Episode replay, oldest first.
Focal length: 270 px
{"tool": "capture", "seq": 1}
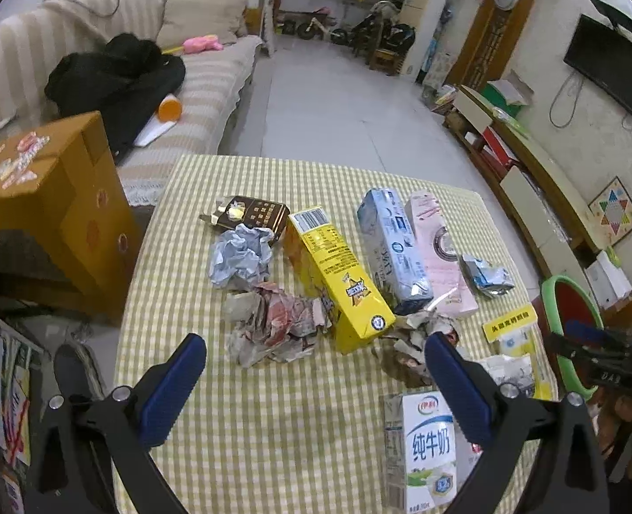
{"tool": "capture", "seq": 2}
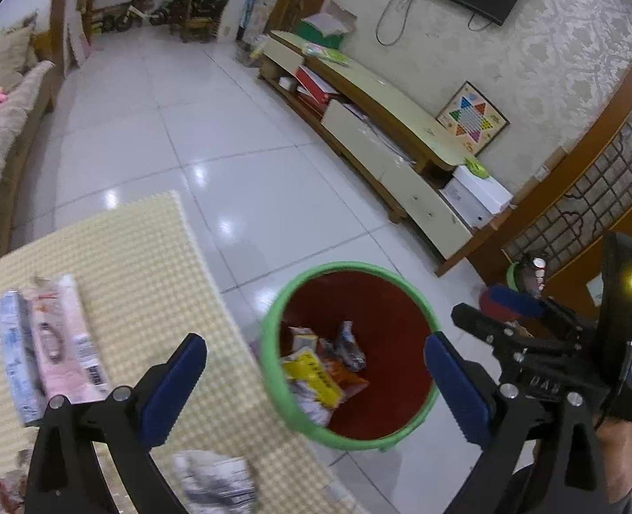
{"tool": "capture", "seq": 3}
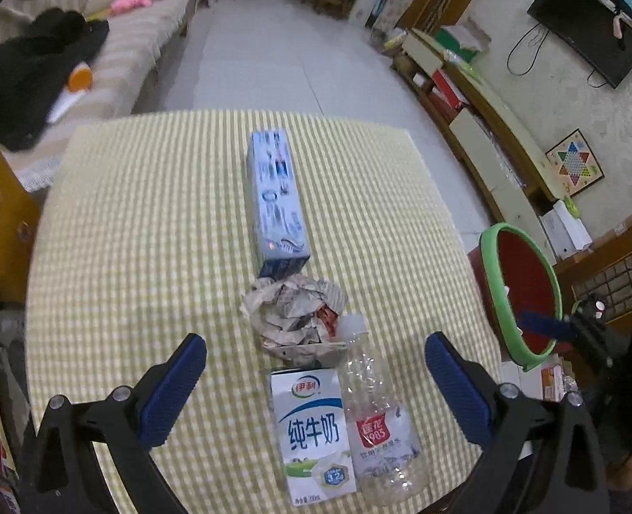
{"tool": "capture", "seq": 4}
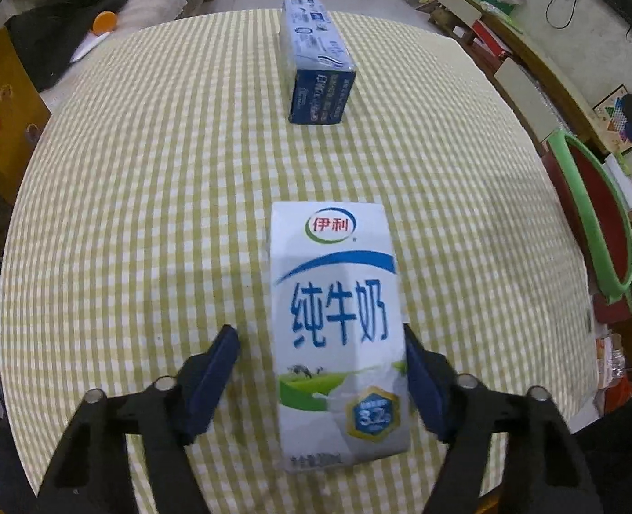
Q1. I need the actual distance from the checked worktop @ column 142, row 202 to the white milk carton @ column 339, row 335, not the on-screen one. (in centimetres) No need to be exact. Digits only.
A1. 14

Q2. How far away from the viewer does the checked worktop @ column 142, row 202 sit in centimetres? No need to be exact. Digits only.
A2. 14

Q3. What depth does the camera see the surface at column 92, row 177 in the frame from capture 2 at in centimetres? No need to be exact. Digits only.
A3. 80

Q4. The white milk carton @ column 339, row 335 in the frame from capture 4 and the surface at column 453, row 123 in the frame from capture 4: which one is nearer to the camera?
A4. white milk carton @ column 339, row 335 in the frame from capture 4

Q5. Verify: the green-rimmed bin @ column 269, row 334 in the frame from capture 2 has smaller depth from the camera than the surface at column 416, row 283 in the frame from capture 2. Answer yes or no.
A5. Yes

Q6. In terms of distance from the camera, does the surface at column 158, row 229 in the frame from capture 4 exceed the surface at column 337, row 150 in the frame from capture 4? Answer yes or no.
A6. No

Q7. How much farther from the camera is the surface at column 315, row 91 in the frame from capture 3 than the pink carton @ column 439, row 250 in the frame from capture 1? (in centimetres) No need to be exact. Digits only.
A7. 91

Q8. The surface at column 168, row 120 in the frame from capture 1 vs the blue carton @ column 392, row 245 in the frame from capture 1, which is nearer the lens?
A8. blue carton @ column 392, row 245 in the frame from capture 1

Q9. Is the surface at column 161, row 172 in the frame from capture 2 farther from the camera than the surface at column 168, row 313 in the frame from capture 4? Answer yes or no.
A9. Yes

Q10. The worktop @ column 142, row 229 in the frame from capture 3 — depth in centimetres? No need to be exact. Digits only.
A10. 22

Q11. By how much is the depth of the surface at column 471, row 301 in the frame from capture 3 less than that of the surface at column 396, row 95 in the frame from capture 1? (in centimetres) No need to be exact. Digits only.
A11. 174

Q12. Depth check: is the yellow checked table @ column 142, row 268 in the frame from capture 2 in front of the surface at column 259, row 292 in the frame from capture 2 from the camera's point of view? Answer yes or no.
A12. Yes

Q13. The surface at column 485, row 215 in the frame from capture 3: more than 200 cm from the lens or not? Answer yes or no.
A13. No

